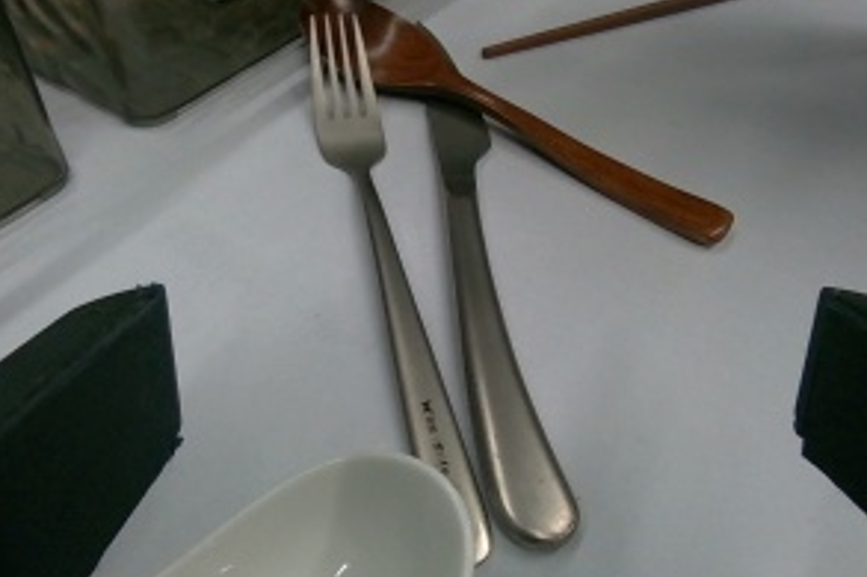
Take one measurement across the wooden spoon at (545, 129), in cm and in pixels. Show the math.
True size ≈ 17.9 cm
Endpoints: (301, 7), (730, 221)
Size in pixels = √((730 - 301)² + (221 - 7)²) = 479 px
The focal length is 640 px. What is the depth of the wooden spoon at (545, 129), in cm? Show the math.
Distance from the camera = focal length · true size / size in pixels = 640 · 17.9 / 479 = 23.9 cm
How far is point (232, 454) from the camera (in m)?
0.148
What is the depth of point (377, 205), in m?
0.204
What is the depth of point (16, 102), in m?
0.178
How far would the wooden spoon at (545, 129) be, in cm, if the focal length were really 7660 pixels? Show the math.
Distance from the camera = focal length · true size / size in pixels = 7660 · 17.9 / 479 = 286.3 cm
